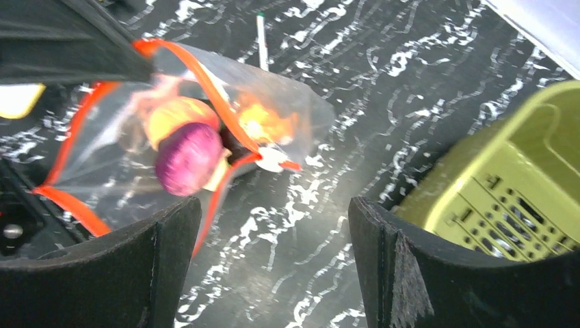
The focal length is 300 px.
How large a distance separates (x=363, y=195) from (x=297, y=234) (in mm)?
113

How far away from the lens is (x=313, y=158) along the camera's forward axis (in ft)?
1.458

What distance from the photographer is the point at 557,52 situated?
1.521 feet

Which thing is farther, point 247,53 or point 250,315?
point 247,53

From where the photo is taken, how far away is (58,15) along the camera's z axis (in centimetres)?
14.1

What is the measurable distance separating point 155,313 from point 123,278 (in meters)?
0.027

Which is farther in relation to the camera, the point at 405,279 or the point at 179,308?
the point at 179,308

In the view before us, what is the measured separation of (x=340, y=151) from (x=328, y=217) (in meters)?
0.100

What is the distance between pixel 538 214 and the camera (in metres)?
0.417

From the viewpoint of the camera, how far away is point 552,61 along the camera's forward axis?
465 mm

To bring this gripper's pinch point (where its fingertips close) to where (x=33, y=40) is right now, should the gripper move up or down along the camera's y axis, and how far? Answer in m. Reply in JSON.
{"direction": "up", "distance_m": 0.078}

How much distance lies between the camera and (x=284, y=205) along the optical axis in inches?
17.15

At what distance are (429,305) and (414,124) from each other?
16.77 inches

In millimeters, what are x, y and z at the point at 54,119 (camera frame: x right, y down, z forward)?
(-360, -72, 448)

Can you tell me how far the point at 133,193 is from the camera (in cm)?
43.6

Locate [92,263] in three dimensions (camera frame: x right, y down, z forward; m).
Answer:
(-0.044, 0.022, 0.066)

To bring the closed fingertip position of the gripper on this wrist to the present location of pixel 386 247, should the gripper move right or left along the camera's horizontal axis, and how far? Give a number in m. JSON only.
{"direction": "right", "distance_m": 0.039}

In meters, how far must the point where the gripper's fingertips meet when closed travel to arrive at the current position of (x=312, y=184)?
0.293

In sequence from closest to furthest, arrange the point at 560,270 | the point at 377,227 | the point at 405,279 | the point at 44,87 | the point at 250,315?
the point at 560,270 < the point at 405,279 < the point at 377,227 < the point at 250,315 < the point at 44,87

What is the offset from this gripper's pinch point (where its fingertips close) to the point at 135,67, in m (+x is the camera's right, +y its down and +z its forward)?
(-0.081, -0.074, 0.020)

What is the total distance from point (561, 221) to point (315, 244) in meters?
0.349

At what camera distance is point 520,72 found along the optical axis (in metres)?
0.462

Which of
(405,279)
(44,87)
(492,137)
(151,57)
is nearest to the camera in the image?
(405,279)

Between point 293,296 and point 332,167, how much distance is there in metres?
0.195

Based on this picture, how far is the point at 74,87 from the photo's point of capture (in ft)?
1.487

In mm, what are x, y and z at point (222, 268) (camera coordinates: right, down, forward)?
(-97, 146, 425)

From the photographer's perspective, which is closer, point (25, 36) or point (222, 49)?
point (25, 36)
